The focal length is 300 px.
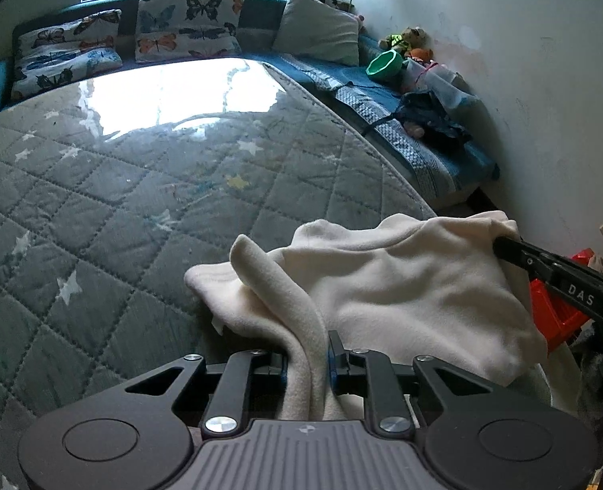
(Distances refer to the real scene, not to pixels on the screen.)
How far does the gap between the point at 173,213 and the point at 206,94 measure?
0.226 m

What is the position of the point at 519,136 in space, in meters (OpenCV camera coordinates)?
(1.269, -0.671, 1.317)

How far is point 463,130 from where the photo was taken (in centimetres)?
123.3

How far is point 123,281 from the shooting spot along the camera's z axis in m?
0.170

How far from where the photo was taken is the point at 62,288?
0.152m

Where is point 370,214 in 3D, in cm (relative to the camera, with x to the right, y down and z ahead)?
(6.6, -3.0, 27.8)

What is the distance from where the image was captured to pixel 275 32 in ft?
5.201

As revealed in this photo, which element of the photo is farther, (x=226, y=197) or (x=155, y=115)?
(x=155, y=115)

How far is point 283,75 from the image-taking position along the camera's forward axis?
459 millimetres

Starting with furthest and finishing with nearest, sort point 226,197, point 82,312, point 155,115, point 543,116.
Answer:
point 543,116
point 155,115
point 226,197
point 82,312

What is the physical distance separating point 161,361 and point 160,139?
224 mm

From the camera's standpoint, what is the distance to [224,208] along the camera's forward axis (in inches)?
9.19

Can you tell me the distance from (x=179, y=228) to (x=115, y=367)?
0.110 metres

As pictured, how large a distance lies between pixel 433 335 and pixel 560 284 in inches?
3.69

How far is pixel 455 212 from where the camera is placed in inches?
61.74

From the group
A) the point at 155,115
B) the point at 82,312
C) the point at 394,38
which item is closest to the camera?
the point at 82,312

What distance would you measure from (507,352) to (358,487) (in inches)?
7.56

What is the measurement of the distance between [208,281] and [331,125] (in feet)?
0.955

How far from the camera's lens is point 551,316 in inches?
37.76

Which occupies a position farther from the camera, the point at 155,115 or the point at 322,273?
the point at 155,115

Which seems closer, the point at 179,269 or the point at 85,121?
the point at 179,269

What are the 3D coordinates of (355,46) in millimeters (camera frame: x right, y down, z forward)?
(363, -1397, 1723)

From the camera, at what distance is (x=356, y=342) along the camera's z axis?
0.531 feet
